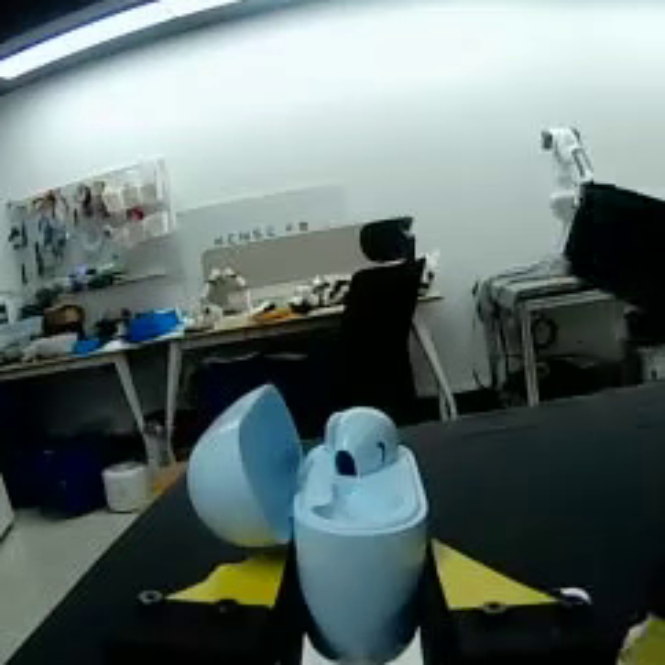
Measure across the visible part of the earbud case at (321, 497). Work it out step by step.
True size ≈ 4.9 cm
Opposite edges: (236, 404), (417, 601)
Size in the image = sqrt((417 - 236)^2 + (601 - 404)^2) = 268 px
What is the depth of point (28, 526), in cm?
231.8
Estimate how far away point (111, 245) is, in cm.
312.0
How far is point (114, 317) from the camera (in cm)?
315.1
